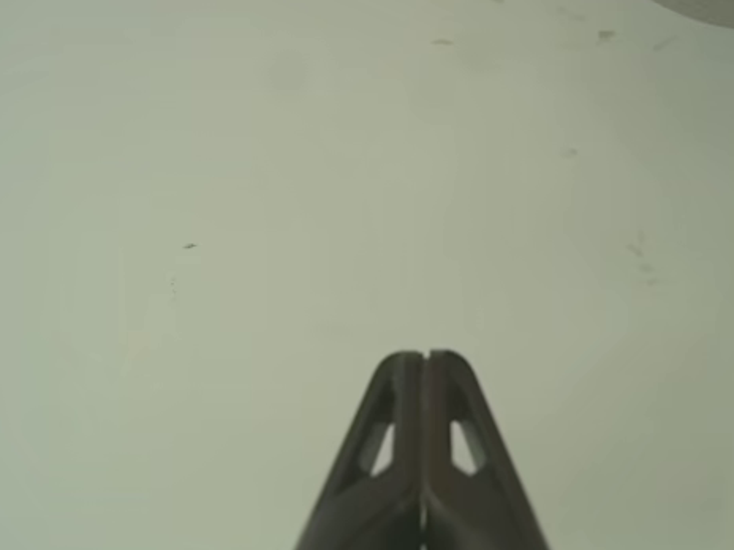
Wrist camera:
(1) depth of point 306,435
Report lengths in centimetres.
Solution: 71.0
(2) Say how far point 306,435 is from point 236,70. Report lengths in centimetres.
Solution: 32.1
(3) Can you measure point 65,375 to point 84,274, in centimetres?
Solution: 9.7
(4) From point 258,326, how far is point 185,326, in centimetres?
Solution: 6.1
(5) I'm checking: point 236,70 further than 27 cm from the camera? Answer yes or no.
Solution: Yes
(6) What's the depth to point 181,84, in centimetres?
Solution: 60.5
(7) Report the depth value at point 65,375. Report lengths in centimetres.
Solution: 68.5
